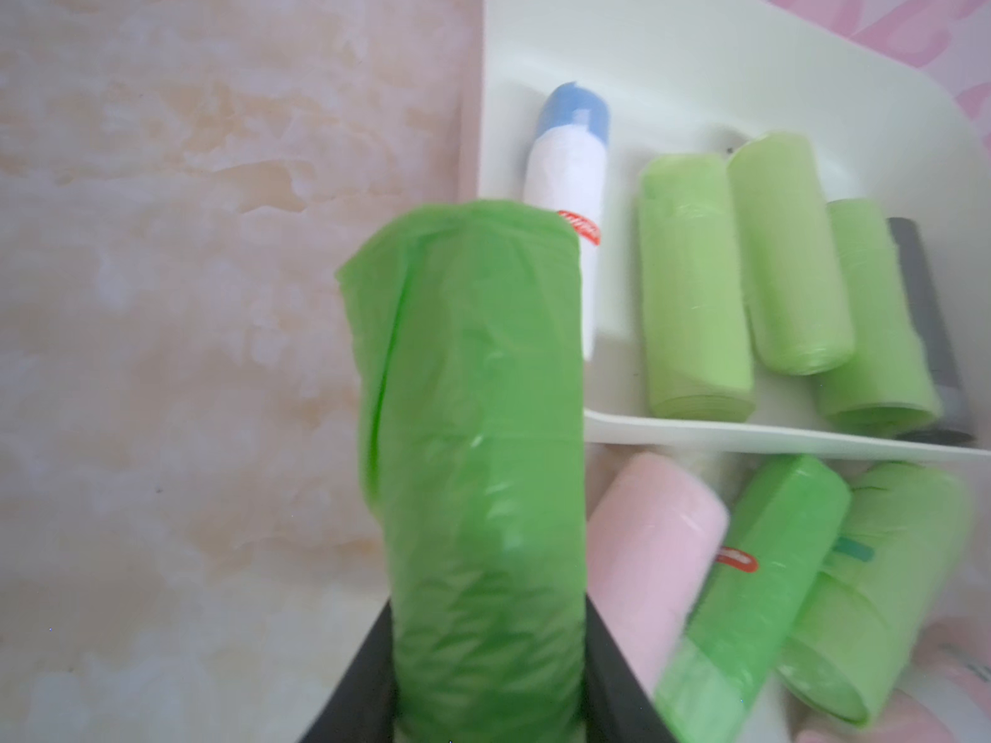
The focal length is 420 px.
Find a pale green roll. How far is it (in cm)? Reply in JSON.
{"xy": [795, 292], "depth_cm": 24.6}
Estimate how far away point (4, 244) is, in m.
0.171
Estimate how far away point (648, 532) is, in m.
0.176
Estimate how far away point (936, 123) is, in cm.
30.3
